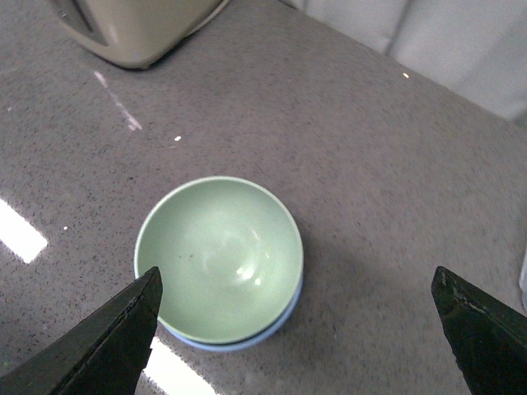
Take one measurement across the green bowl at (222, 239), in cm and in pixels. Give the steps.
True size ≈ 13.4 cm
Edges: (181, 186), (259, 331)
Size in pixels = √((259 − 181)² + (331 − 186)²) = 165 px
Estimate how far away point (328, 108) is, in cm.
42.6
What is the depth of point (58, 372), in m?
0.061
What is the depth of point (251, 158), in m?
0.394
